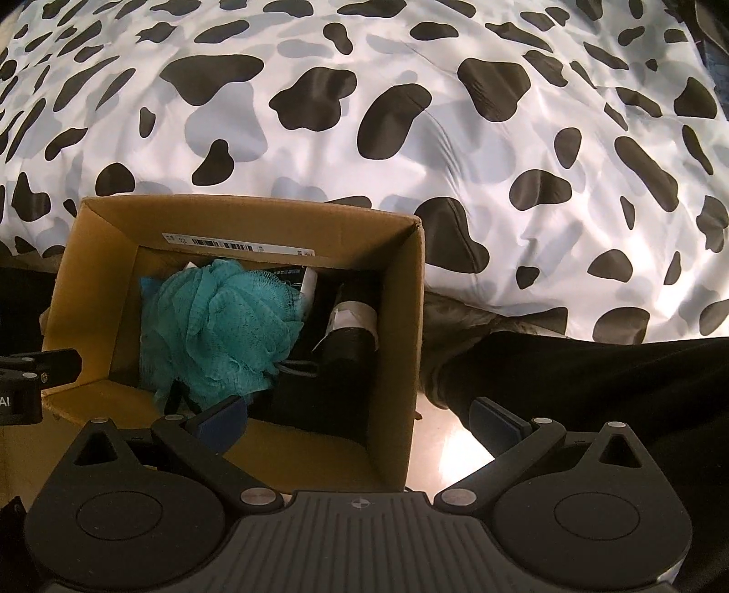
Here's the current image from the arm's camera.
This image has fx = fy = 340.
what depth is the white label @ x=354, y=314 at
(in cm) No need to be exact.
~24 cm
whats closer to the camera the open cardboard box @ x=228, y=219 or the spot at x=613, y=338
The open cardboard box @ x=228, y=219
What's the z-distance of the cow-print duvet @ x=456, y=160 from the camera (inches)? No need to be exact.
~9 in
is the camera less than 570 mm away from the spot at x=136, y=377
Yes
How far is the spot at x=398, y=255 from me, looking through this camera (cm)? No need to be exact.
~23 cm
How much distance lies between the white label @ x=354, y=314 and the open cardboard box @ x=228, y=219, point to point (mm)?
~109 mm
